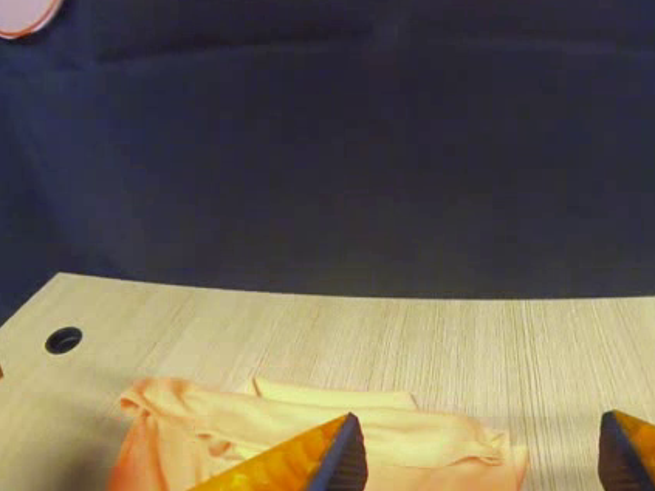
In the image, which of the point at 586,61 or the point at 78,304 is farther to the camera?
the point at 78,304

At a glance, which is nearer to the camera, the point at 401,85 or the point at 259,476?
the point at 259,476

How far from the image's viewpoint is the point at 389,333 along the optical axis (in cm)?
46.5

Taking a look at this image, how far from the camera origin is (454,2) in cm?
30.6

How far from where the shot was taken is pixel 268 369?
44.8cm

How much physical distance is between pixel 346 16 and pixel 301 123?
110mm

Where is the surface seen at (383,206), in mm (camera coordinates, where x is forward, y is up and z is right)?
(444, 39, 50)

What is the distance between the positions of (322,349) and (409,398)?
0.363 feet

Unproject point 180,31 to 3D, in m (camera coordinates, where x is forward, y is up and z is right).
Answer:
(0.381, 0.200, -0.140)

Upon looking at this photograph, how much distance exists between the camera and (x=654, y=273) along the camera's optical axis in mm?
407

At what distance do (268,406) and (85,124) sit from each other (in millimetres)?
370

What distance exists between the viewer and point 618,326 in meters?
0.404

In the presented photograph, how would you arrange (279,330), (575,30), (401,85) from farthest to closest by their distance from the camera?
1. (279,330)
2. (401,85)
3. (575,30)

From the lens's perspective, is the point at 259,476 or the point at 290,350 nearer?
the point at 259,476

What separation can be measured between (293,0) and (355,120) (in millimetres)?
122

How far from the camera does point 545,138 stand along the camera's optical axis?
1.164 ft

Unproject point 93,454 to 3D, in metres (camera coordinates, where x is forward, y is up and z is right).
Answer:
(0.365, -0.203, -0.221)

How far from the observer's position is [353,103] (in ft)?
1.257

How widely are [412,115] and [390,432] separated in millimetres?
277

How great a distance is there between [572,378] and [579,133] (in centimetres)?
23.2

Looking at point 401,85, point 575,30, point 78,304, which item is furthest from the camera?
point 78,304

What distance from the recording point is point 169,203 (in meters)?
0.514

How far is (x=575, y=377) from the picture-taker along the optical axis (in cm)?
36.5
